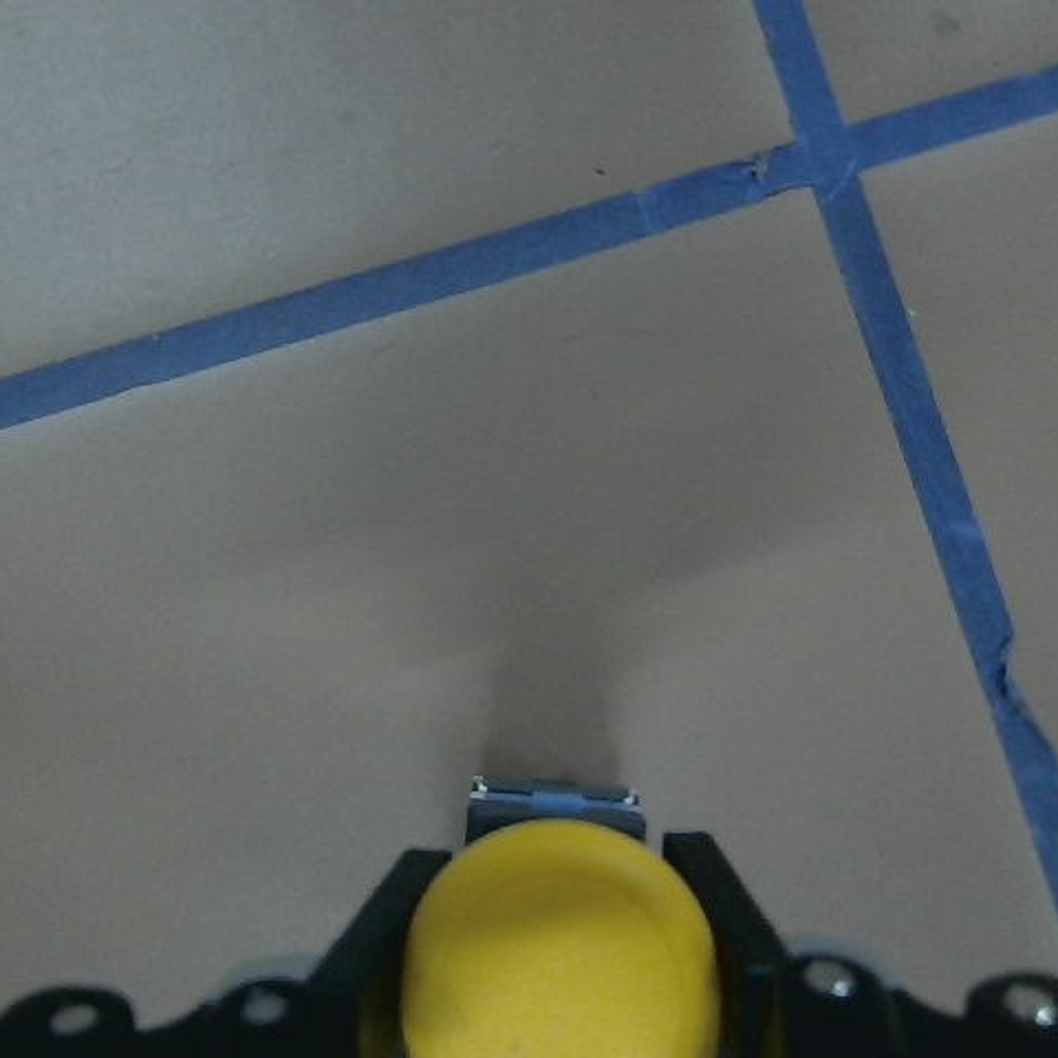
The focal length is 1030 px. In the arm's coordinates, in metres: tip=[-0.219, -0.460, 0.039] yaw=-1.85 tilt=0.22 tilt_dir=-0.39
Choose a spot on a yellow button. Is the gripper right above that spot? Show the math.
Yellow button: pixel (560, 937)
Going straight down, the gripper lands at: (549, 898)
Gap right in the picture ≈ -0.002 m
Gap up in the picture ≈ 0.002 m
Picture right, in the arm's axes = (cos(yaw), sin(yaw)) = (cos(-1.85), sin(-1.85)) = (-0.276, -0.961)
Picture up, in the arm's axes = (-sin(yaw), cos(yaw)) = (0.961, -0.276)
Move = gap right · picture right + gap up · picture up = -0.002 · (-0.276, -0.961) + 0.002 · (0.961, -0.276) = (0.002, 0.001) m
Target = tip + move = (-0.219, -0.460) + (0.002, 0.001) = (-0.217, -0.459) m
Distance to move = √(0.002² + 0.001²) = 0.002 m
Lined up (within 0.02 m)? 0.002 < 0.02, so yes
